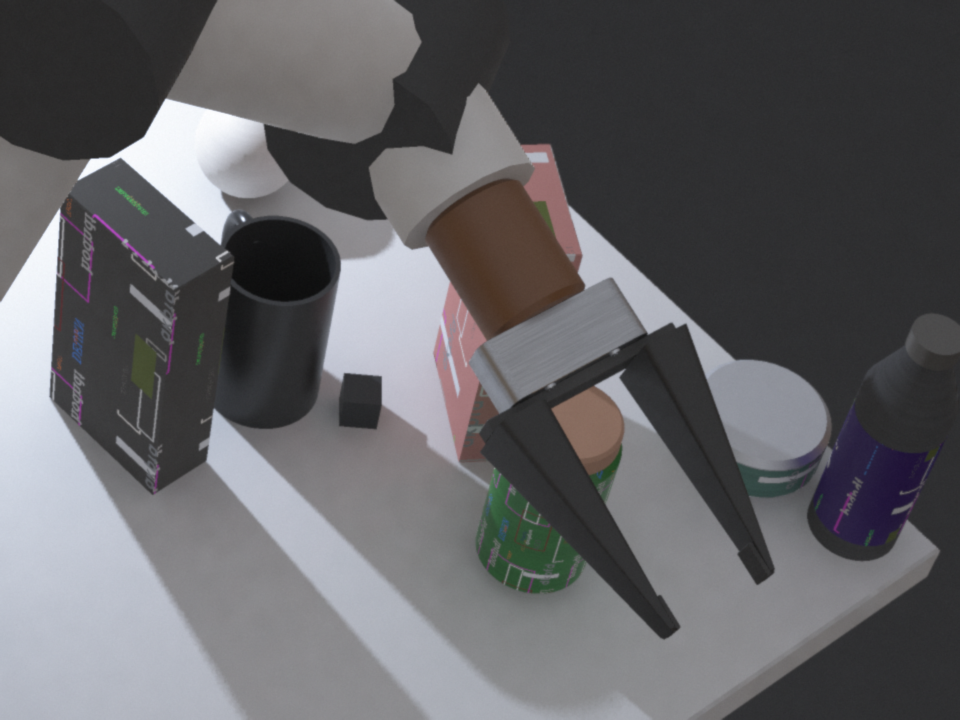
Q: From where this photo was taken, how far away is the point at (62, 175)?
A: 0.94 m
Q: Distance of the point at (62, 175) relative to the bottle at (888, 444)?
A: 0.59 m
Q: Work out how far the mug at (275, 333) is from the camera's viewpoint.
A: 1.37 m
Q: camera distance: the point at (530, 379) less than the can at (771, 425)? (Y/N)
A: Y
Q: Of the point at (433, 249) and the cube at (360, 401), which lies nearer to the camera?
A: the point at (433, 249)
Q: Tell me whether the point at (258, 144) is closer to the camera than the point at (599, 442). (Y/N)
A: N
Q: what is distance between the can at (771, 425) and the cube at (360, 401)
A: 0.24 m
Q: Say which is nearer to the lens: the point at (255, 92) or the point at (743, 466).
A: the point at (255, 92)
